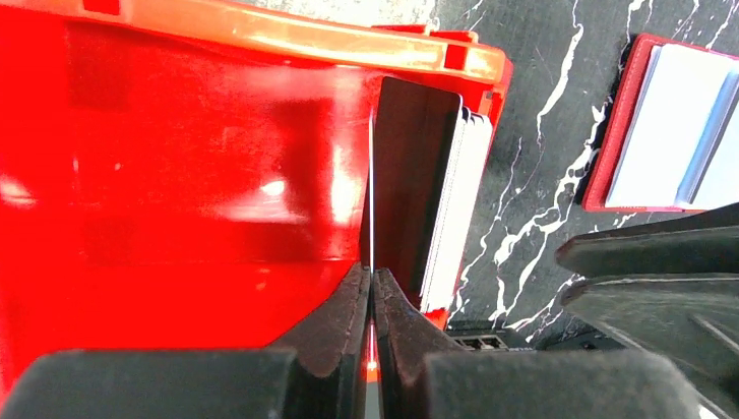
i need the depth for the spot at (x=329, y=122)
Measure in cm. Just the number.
19.4

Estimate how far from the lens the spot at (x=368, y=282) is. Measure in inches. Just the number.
5.1

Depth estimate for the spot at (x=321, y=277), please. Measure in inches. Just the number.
8.1

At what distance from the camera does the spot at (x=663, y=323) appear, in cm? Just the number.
13.8

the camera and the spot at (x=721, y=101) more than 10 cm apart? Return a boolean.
True

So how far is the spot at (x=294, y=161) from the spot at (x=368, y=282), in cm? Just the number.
8.4

